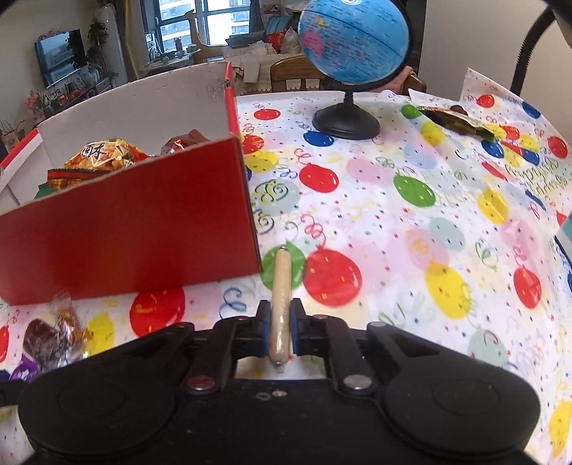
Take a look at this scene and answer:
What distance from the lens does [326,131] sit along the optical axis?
0.331 metres

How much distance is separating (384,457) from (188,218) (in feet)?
0.431

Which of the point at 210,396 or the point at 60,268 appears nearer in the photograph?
the point at 210,396

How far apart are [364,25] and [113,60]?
479.3cm

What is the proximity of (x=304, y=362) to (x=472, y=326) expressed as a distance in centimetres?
12.7

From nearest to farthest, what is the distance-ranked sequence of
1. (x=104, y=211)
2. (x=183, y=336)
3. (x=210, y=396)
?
1. (x=210, y=396)
2. (x=183, y=336)
3. (x=104, y=211)

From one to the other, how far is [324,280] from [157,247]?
0.114 metres

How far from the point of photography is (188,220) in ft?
0.444

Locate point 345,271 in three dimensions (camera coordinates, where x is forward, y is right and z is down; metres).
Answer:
(0.190, 0.047, 0.020)

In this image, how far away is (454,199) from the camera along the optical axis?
239 mm

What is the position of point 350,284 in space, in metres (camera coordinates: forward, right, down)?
(0.183, 0.049, 0.029)

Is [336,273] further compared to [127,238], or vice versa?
[336,273]

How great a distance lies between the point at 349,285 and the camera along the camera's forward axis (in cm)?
18.2

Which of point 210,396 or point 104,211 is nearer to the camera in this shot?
point 210,396

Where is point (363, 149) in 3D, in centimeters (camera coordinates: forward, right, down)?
(30.2, 10.1, -11.6)

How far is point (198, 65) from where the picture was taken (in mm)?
240

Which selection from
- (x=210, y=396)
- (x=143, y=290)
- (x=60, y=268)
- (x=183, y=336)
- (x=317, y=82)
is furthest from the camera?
(x=317, y=82)

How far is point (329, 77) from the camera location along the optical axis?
295 millimetres

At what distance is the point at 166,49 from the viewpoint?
130.95 inches

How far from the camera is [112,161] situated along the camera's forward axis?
0.167 metres

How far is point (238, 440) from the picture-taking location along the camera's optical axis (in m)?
0.039

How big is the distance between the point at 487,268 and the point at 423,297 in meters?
0.080

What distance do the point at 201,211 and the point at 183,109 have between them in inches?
8.46
